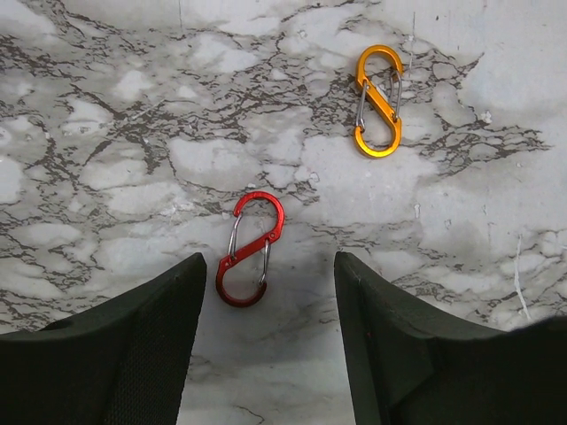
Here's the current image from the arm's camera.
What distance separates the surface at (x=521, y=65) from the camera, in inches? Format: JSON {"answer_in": 6.8}
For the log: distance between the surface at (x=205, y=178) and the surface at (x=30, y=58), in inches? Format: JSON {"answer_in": 3.4}
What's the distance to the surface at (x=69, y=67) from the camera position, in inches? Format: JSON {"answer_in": 5.8}
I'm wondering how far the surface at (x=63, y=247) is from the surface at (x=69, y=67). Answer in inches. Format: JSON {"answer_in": 3.0}
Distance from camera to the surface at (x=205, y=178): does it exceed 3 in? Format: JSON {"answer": true}
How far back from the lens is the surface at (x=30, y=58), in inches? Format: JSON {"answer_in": 5.7}
